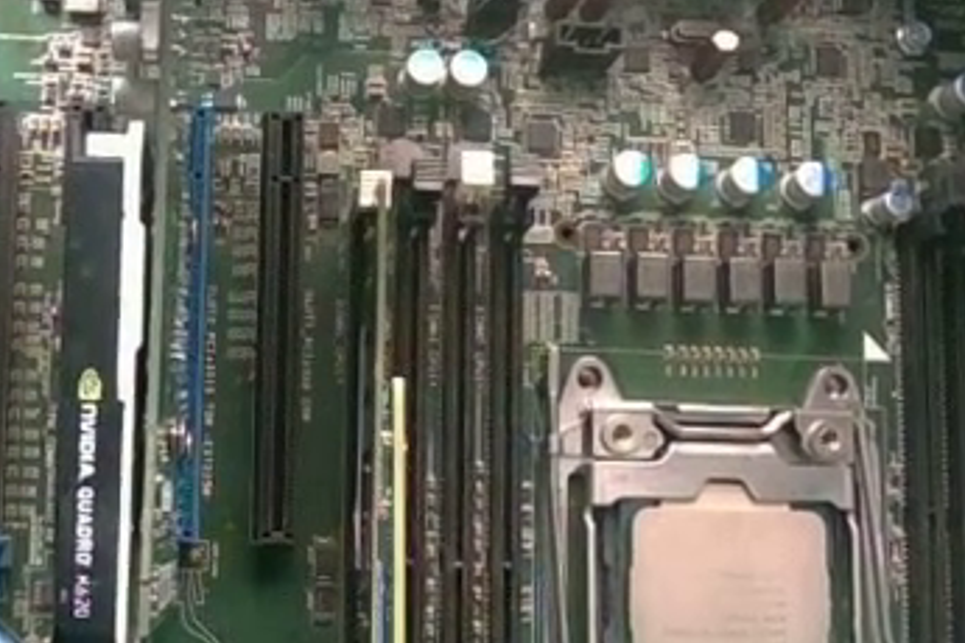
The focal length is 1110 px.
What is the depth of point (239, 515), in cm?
23.3
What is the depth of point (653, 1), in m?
0.250
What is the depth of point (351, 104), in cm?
24.3
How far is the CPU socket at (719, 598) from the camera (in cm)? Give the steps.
Actual span ≈ 7.5 cm
Edge pixels: (546, 598), (885, 598)
Span in pixels = 885 - 546 = 339 px
Depth = focal length * actual span / span in pixels = 1110 * 7.5 / 339 = 24.6 cm
